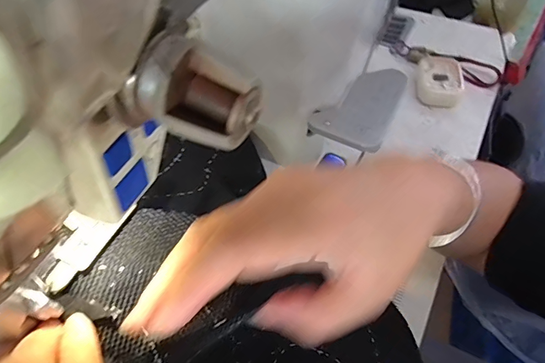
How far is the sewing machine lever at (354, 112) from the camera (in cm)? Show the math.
Edge pixels: (392, 68), (357, 150)
True size: about 8.6 cm
Apparent size = sqrt((392 - 357)^2 + (150 - 68)^2) = 89 px
Focal length: about 430 px
Depth = focal length * true size / apparent size = 430 * 8.6 / 89 = 41.6 cm
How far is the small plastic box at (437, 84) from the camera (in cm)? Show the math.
Edge pixels: (440, 56), (440, 108)
True size: about 6.6 cm
Apparent size = 108 - 56 = 52 px
Depth = focal length * true size / apparent size = 430 * 6.6 / 52 = 54.6 cm
